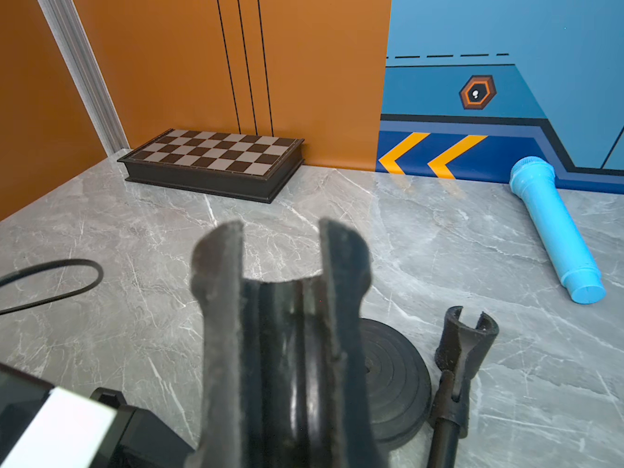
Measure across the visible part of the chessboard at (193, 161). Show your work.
Real size: about 32.5 cm
Opposite edges: (125, 155), (294, 172)
Apparent size = sqrt((294 - 125)^2 + (172 - 155)^2) = 170 px
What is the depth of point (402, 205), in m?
0.465
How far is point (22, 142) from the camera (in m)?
0.590
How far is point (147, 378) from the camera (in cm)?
29.7
